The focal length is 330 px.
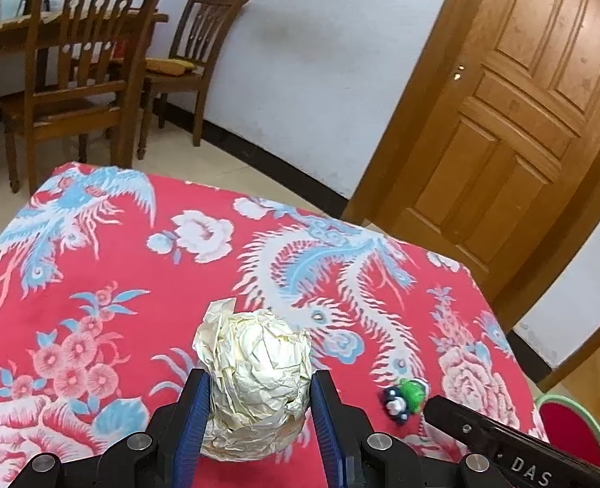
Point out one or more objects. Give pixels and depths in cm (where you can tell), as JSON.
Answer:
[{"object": "door", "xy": [532, 93]}, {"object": "red floral tablecloth", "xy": [57, 302], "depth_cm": 17.8}]

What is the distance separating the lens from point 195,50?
153.8cm

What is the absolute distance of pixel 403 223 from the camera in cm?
166.0

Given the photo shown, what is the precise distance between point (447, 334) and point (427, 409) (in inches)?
6.35

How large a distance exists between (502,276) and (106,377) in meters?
1.726

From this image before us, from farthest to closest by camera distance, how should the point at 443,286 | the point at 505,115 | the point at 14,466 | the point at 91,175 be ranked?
1. the point at 505,115
2. the point at 443,286
3. the point at 91,175
4. the point at 14,466

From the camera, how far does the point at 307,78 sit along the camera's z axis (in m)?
1.453

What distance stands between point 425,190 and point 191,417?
5.396 feet

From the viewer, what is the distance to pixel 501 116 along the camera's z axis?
4.038 feet

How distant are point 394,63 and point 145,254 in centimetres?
137.1

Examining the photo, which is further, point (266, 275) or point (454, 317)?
point (454, 317)

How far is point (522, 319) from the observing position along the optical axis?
1.249 meters

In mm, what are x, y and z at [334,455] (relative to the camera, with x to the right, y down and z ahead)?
(10, 52, 70)

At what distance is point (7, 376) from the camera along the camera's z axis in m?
0.123

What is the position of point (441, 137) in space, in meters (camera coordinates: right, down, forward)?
(0.679, -0.522, 1.425)

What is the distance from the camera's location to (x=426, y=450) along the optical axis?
0.645ft

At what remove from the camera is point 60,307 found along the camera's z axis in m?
0.176

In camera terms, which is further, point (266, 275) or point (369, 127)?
point (369, 127)
